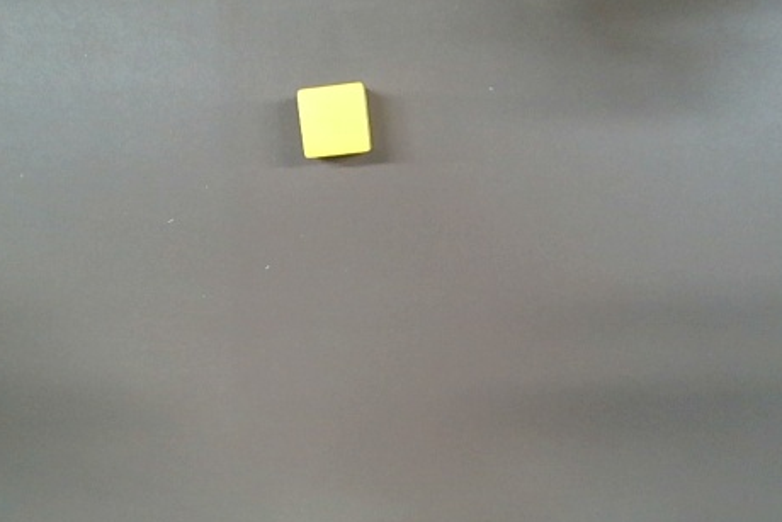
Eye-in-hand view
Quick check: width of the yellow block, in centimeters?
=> 5.0 cm.
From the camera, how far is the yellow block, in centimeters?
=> 48.7 cm.
